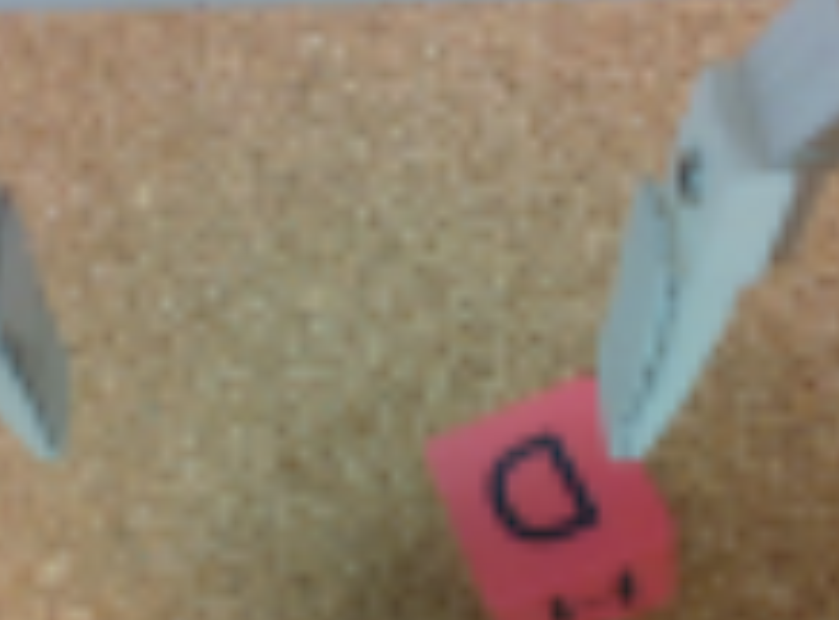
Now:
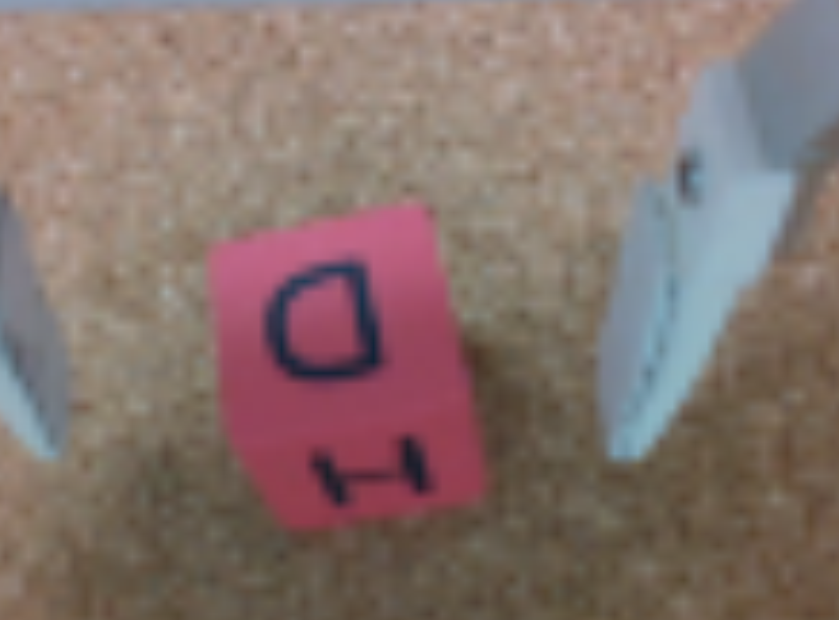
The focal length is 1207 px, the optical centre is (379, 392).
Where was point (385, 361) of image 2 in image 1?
[598, 517]
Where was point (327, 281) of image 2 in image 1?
[534, 453]
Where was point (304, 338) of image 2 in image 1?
[526, 505]
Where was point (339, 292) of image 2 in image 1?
[545, 463]
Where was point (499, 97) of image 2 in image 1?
[591, 242]
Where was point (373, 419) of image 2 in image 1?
[600, 564]
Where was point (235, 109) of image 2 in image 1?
[365, 291]
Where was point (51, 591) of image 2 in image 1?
out of view
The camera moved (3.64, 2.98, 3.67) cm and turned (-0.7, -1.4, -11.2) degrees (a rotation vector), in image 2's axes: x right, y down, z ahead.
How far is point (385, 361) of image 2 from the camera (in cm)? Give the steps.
Same point in image 1: (598, 517)
Lens distortion: small
With the camera's turn undone = (598, 517) rotated by (0.7, 1.4, 11.2) degrees = (601, 546)
Disparity in x = 601 − 385 = 216 px
Pixels from centre = 601 − 379 = 222 px
Depth = (focal length × move right − pixels from centre × move ahead) ÷ disparity = (1207 × 3.64 − 222 × 3.67) ÷ 216 = (4393.48 − 814.74) ÷ 216 = 3578.74 ÷ 216 = 16.6 cm
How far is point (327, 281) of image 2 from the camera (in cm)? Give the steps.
Same point in image 1: (534, 453)
Lens distortion: small
With the camera's turn undone = (534, 453) rotated by (0.7, 1.4, 11.2) degrees = (550, 470)
Disparity in x = 550 − 327 = 223 px
Pixels from centre = 550 − 379 = 171 px
Depth = (focal length × move right − pixels from centre × move ahead) ÷ disparity = (1207 × 3.64 − 171 × 3.67) ÷ 223 = (4393.48 − 627.57) ÷ 223 = 3765.91 ÷ 223 = 16.9 cm
